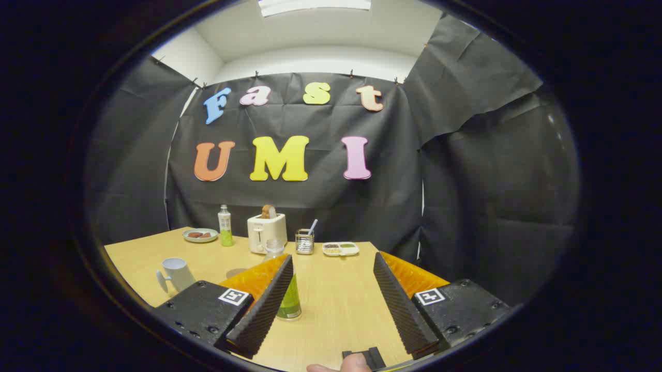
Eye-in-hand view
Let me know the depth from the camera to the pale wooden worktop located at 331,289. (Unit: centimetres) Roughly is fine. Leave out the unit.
36
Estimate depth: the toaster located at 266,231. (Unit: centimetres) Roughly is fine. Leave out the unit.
59
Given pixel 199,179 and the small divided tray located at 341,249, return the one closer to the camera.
small divided tray located at 341,249
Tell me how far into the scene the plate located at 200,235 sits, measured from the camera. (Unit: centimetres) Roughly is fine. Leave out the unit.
63
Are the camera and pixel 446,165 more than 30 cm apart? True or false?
true
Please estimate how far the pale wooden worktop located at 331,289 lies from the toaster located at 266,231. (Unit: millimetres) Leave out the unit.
360
